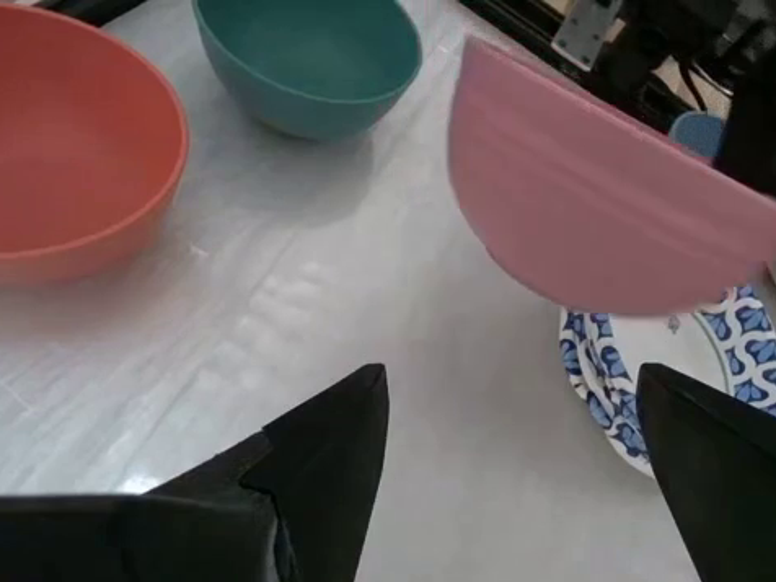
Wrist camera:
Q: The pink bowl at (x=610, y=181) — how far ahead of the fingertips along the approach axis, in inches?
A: approx. 3.3 inches
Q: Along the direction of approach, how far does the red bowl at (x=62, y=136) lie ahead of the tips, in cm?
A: approx. 22.7 centimeters
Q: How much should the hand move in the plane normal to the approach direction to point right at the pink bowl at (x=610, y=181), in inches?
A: right 1.5 inches and up 1.2 inches
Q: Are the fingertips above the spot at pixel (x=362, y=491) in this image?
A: yes
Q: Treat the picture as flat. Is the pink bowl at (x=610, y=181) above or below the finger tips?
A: above
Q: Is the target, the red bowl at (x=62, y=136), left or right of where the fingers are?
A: left
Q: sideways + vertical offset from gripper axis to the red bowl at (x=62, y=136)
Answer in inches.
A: left 9.9 inches and up 1.5 inches
